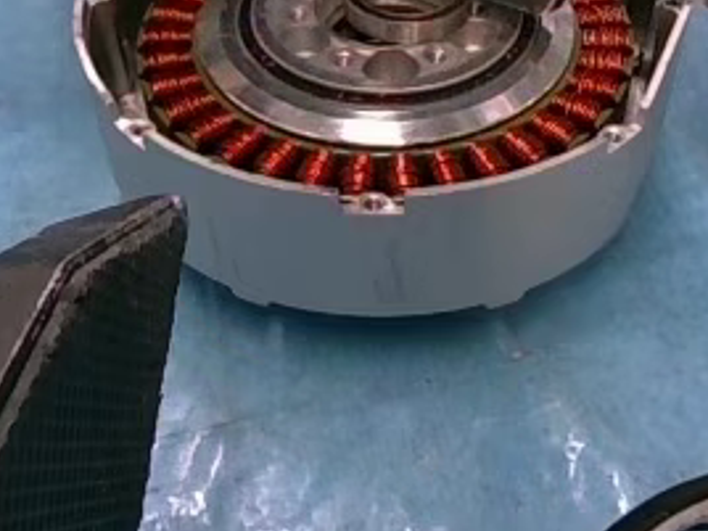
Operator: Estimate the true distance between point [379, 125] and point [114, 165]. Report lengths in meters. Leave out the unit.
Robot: 0.041
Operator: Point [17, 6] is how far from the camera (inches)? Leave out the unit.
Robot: 8.6
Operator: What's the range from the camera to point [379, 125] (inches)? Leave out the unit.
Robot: 5.8
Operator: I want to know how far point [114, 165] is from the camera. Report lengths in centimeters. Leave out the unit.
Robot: 15.8
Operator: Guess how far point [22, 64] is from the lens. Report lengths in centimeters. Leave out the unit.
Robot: 20.5
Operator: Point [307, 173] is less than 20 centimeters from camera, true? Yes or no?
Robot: Yes.
